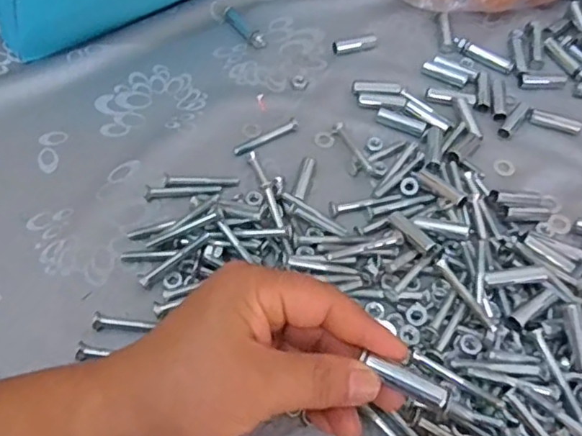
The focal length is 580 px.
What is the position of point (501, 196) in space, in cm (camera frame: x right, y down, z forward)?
(15.0, -1.7, 42.3)

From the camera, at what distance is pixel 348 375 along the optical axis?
27.5 centimetres

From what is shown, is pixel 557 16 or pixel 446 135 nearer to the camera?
pixel 446 135

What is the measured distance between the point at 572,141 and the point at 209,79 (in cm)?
30.5

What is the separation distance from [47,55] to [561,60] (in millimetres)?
453

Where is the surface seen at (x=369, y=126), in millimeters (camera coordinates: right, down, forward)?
(62, -76, 469)

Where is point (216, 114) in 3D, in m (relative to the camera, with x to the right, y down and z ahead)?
(-0.062, -0.085, 0.461)

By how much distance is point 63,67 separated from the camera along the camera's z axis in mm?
472

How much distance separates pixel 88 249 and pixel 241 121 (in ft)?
0.514

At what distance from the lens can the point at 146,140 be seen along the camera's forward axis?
43.9 centimetres

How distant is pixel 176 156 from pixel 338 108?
14.1 cm

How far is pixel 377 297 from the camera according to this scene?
0.386m

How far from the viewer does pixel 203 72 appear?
0.486 m

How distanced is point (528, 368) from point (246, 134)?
25.2 cm

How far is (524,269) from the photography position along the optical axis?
392mm

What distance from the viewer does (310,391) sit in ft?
0.865

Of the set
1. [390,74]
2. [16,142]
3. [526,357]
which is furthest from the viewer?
[390,74]

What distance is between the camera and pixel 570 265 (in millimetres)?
414

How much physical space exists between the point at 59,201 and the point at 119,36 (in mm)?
172

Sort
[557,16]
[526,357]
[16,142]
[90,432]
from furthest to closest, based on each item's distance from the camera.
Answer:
[557,16]
[16,142]
[526,357]
[90,432]

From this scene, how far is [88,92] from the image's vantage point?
460 millimetres

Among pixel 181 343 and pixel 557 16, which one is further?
pixel 557 16

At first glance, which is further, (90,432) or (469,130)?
(469,130)
